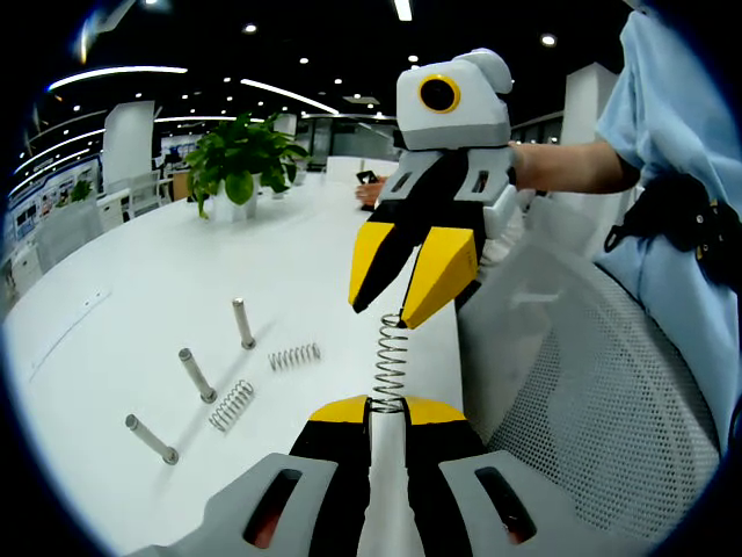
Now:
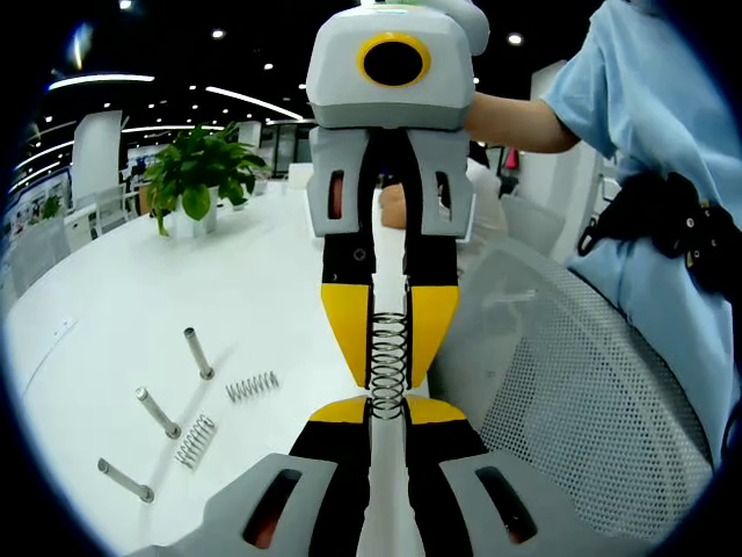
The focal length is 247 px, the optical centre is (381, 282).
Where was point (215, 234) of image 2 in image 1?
[254, 220]
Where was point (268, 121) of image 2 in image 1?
[303, 114]
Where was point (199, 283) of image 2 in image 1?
[242, 263]
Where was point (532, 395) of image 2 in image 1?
[556, 379]
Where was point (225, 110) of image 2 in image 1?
[260, 103]
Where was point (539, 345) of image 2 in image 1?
[565, 333]
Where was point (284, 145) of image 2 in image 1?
[320, 138]
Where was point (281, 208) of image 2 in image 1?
[320, 198]
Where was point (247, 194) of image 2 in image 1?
[288, 183]
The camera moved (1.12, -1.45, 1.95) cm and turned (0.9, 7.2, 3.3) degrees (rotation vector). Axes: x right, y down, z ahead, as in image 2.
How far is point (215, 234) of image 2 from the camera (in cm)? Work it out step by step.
In image 1: (254, 220)
Lens distortion: too large to triangulate
Estimated depth ≈ 54.1 cm
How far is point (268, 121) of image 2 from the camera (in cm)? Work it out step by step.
In image 1: (303, 114)
Lens distortion: too large to triangulate
Estimated depth ≈ 477.9 cm
